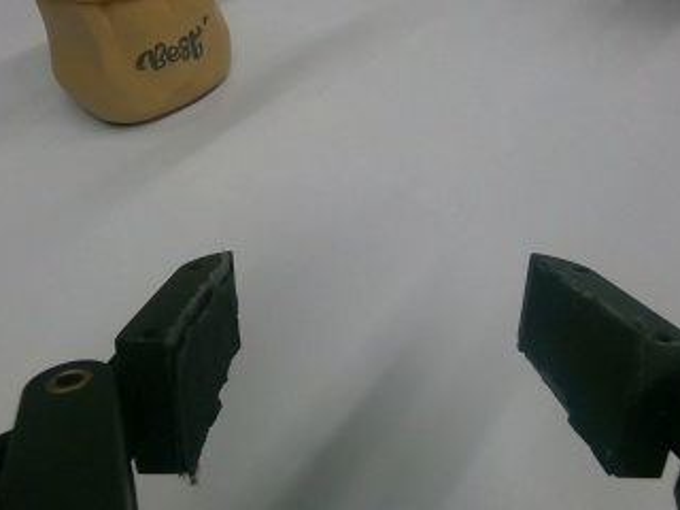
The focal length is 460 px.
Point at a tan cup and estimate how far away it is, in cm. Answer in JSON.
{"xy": [141, 49], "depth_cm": 19.9}
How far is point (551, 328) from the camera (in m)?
0.090
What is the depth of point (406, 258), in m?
0.195
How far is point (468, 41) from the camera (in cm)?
28.4
